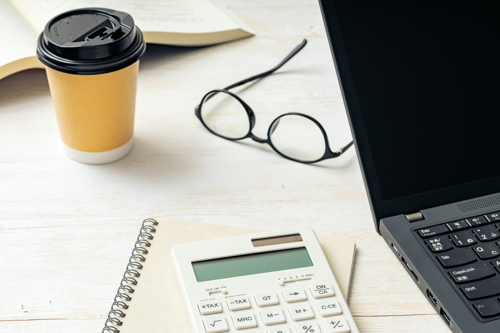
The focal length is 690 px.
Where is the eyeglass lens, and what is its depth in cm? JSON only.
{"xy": [298, 138], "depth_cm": 58.6}
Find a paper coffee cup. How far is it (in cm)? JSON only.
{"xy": [93, 81], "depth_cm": 49.8}
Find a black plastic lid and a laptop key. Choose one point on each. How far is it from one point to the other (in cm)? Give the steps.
Black plastic lid: pixel (90, 42), depth ≈ 48.7 cm
Laptop key: pixel (472, 272), depth ≈ 44.8 cm
Offset across the image ≈ 30.1 cm
Depth offset = 48.7 - 44.8 = 3.9 cm
Distance = sqrt(offset across the image^2 + depth offset^2) = sqrt(30.1^2 + 3.9^2) = 30.4 cm
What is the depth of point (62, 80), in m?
0.499
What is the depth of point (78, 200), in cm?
51.7
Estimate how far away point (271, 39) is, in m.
0.743
